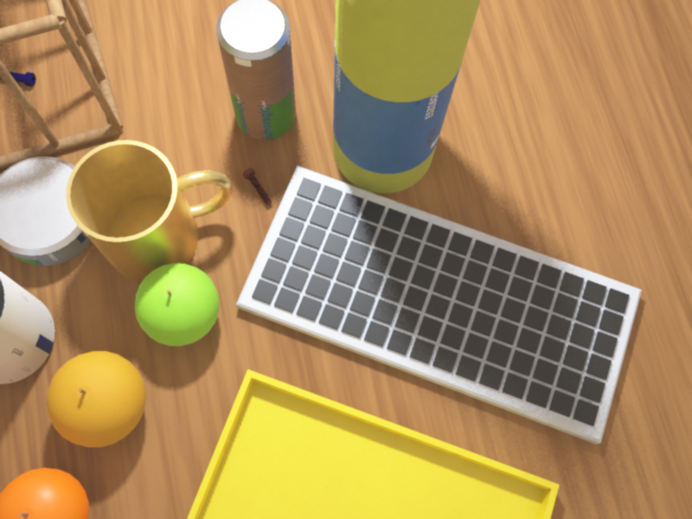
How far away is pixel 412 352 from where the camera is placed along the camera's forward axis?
602 millimetres

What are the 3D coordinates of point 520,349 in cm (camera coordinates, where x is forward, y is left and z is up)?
(60.8, -13.7, -7.0)

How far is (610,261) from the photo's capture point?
647 millimetres

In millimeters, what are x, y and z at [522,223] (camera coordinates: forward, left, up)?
(656, -150, 30)

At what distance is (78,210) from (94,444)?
168 mm

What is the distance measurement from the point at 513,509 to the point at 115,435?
11.74 inches

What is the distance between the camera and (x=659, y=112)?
2.271 ft

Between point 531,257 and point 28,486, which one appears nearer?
point 28,486

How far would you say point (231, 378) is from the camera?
0.609 m

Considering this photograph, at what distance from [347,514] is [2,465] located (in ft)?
0.863

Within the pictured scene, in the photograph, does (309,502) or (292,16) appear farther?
(292,16)

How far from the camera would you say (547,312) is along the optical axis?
2.016 feet

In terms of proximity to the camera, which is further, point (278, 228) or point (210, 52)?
point (210, 52)

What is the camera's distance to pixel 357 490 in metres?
0.582

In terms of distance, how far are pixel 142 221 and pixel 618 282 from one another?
1.295 feet

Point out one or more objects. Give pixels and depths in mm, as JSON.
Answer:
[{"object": "can", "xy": [259, 67], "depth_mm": 559}, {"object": "bolt", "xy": [24, 78], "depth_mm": 673}, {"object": "keyboard", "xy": [444, 303], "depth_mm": 615}]

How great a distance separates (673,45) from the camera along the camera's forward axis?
0.714 m

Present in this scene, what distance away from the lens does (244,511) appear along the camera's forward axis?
57.5 centimetres
